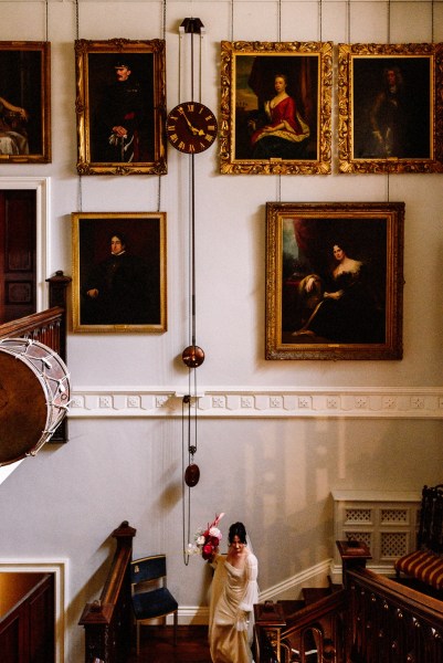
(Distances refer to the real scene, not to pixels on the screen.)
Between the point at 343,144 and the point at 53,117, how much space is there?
10.5ft

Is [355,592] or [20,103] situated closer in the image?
[355,592]

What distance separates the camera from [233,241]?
737 centimetres

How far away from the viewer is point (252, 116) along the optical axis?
724cm

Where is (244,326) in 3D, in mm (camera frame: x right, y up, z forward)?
(259, 56, 7414)

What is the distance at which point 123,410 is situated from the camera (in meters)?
7.43

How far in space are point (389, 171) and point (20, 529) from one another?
5703mm

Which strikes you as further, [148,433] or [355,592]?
[148,433]

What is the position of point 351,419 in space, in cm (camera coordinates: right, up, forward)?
(146, -99, 745)

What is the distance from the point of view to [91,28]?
7.22 m

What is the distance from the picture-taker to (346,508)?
7.33 m

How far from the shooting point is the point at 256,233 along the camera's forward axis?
24.2 ft

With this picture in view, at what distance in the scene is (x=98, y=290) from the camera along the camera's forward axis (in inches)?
289

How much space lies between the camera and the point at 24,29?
7.22 meters

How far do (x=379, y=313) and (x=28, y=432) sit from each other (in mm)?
4331

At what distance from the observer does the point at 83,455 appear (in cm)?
745

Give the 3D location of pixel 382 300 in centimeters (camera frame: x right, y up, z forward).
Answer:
(178, 35, 732)

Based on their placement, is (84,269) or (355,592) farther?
(84,269)

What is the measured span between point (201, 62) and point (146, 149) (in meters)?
1.12

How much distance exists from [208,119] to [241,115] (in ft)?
1.29

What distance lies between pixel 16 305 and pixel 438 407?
4840 mm
